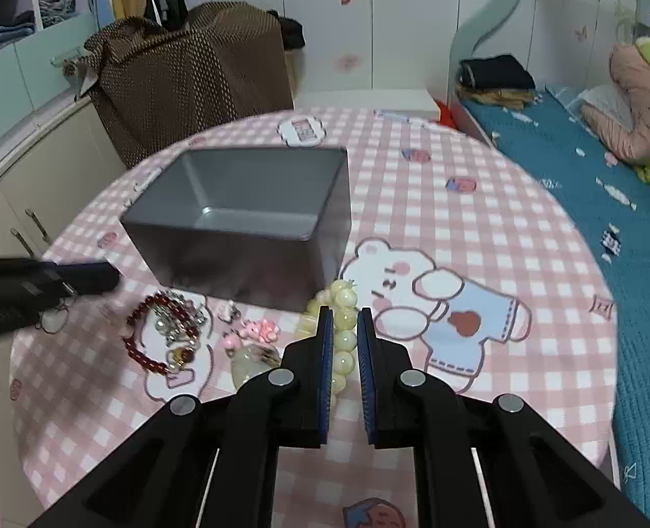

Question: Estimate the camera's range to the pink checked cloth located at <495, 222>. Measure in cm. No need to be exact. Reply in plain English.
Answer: Close to 24 centimetres.

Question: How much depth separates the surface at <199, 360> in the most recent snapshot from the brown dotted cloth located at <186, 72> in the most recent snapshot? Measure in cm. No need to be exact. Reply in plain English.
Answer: My estimate is 46 centimetres.

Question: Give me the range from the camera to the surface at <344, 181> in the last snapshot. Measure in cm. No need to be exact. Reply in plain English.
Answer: Around 20 centimetres.

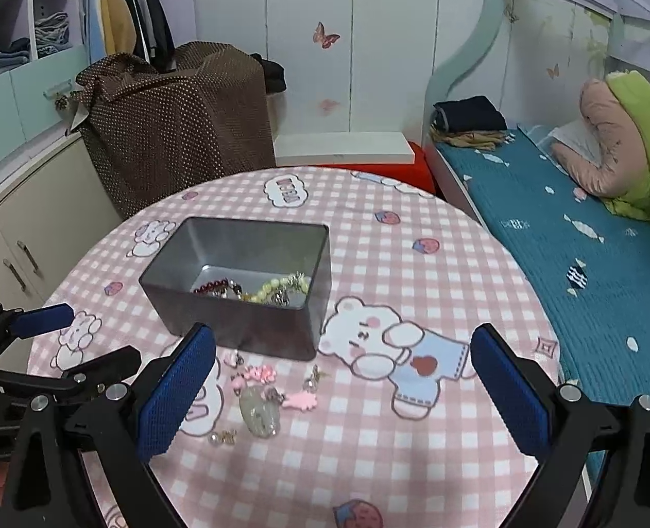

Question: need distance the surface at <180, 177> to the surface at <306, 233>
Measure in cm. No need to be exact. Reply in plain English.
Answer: That's roughly 69 centimetres.

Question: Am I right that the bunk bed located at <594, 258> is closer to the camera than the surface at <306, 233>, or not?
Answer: No.

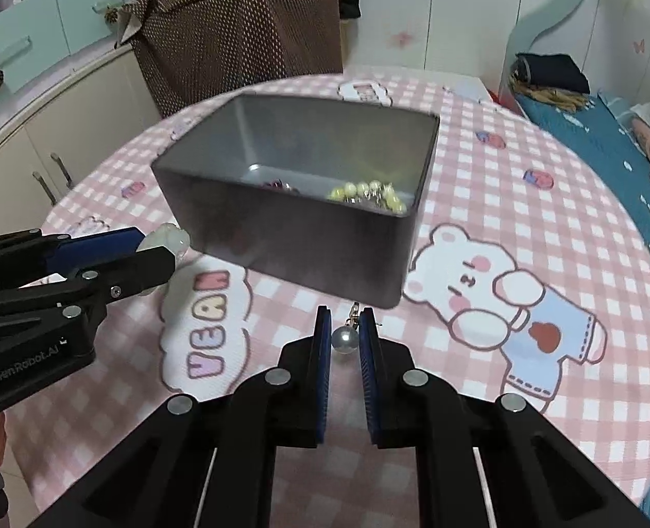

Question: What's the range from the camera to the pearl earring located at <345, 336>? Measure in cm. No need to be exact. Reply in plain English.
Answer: Maybe 13 centimetres.

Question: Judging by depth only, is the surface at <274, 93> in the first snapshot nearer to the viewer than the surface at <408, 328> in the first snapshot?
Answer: No.

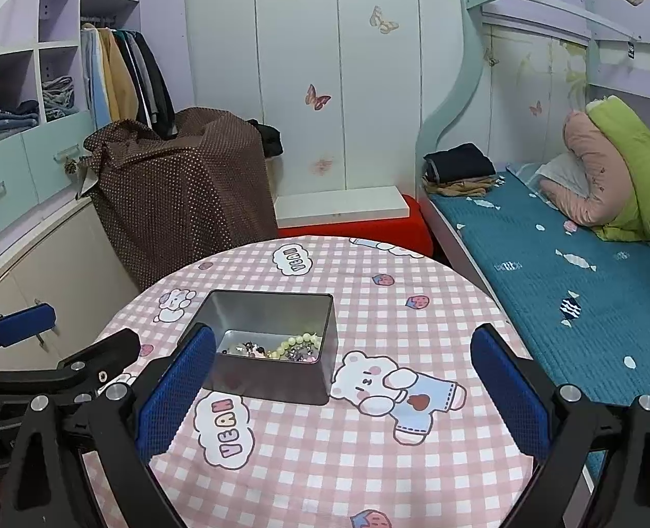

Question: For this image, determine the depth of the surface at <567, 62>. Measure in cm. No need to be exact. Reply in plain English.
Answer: Close to 113 centimetres.

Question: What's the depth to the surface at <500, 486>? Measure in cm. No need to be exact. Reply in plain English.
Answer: Roughly 18 centimetres.

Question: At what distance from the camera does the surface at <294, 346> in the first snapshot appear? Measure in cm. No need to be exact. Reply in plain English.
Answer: 10 centimetres.

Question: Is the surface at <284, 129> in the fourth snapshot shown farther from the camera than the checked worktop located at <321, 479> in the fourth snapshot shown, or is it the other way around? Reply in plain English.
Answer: The surface at <284, 129> in the fourth snapshot shown is the more distant one.

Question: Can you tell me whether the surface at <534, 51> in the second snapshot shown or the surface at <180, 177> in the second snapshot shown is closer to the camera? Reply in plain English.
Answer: The surface at <180, 177> in the second snapshot shown, I think.

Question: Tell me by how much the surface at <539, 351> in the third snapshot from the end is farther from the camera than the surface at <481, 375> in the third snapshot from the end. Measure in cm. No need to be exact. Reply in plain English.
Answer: About 13 centimetres further away.

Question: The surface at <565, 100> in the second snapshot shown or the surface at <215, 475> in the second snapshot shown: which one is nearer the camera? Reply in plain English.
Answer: The surface at <215, 475> in the second snapshot shown, by the look of it.

